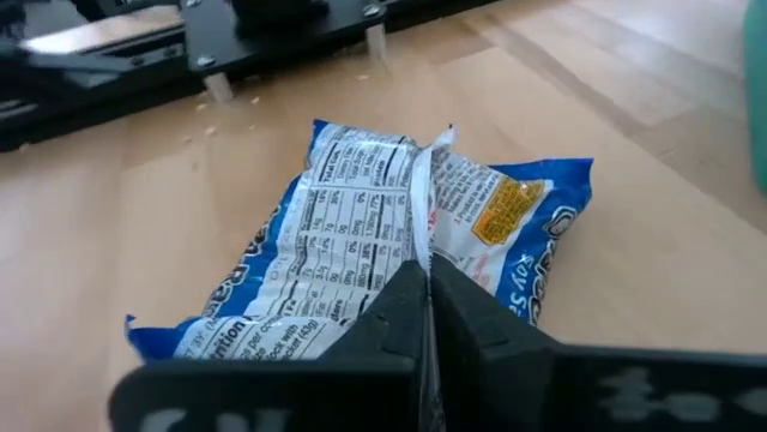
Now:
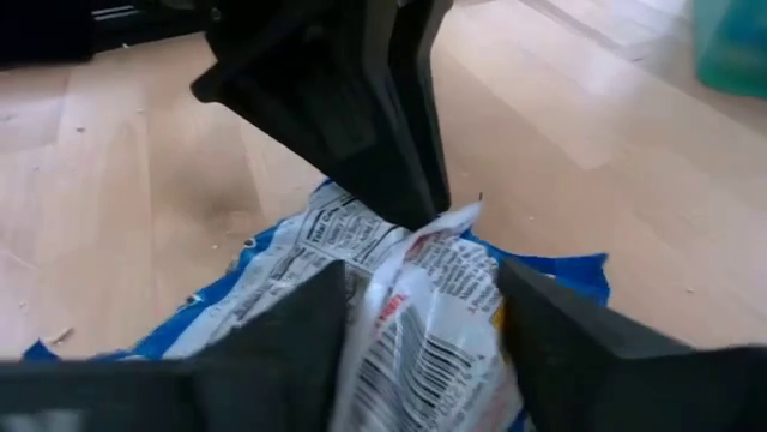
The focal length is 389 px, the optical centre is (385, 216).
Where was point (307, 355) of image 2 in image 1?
on the gripper
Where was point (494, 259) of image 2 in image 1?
on the gripper
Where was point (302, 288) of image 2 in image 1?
on the gripper
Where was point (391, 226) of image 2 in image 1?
moved
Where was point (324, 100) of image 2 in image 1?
out of view
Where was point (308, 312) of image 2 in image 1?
on the gripper
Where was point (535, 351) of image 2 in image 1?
on the gripper
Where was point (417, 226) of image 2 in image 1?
moved
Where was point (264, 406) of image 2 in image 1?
on the gripper
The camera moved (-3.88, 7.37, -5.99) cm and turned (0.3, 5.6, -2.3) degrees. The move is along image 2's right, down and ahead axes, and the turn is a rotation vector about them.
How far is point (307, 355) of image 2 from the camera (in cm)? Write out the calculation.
Same point in image 1: it moves with the camera, so can't triangulate
Estimated depth ≈ 6.8 cm
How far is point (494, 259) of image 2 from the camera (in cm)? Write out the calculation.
Same point in image 1: it moves with the camera, so can't triangulate
Estimated depth ≈ 10.7 cm
